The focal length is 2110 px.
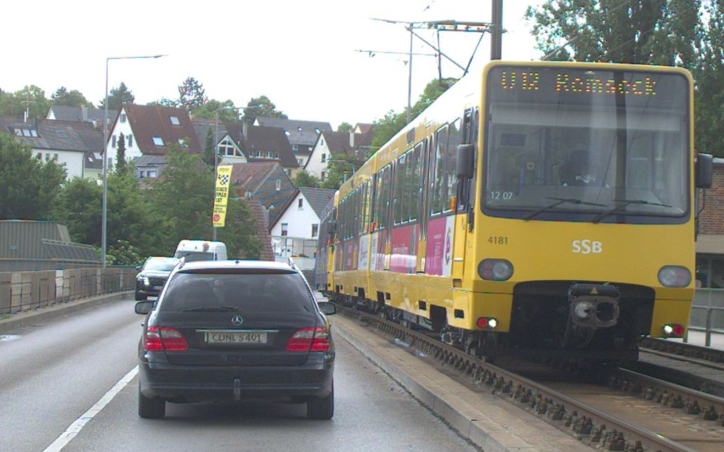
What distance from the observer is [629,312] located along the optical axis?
22897mm

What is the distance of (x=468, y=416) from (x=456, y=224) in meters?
8.11

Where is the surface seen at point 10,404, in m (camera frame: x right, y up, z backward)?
(-3.57, -1.80, -21.28)

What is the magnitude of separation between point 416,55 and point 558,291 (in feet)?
77.2

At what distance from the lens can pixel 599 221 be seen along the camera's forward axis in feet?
77.4

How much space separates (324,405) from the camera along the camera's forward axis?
18.5 meters

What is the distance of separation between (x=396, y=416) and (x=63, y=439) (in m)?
4.27

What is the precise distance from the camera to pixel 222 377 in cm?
1790

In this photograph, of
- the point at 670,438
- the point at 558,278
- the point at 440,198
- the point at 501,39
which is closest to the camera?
the point at 670,438

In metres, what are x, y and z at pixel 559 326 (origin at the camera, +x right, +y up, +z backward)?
(2.29, -1.16, -24.58)

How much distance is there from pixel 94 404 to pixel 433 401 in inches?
144

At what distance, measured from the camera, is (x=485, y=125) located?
2453cm

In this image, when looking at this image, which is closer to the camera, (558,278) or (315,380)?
(315,380)

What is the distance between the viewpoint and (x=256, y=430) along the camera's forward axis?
62.1 feet

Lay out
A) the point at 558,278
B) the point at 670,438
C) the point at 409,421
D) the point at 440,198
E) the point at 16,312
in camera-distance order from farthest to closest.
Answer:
the point at 16,312, the point at 440,198, the point at 558,278, the point at 409,421, the point at 670,438

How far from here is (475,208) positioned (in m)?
24.7

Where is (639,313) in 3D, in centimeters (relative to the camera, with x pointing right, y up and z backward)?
(336, -106, -2580)

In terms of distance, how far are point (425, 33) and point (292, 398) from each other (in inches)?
1156

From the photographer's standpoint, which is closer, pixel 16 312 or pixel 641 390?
pixel 641 390

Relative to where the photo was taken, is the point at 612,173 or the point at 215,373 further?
the point at 612,173

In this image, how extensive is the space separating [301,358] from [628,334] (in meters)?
8.49

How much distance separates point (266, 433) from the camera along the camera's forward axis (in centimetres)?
1850

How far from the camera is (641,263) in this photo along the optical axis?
23.5 meters
